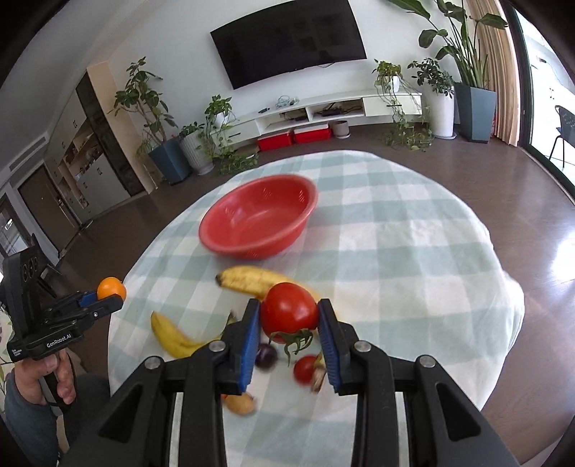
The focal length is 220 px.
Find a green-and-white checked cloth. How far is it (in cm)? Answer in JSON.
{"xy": [406, 265], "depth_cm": 23.7}
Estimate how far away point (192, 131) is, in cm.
188.7
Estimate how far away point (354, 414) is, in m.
0.14
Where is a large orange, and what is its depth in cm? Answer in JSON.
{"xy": [110, 286], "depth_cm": 19.2}
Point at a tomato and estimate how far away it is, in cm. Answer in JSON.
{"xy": [288, 308], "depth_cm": 10.4}
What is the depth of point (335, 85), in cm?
162.0
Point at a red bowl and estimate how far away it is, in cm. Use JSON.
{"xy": [262, 216], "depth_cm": 39.6}
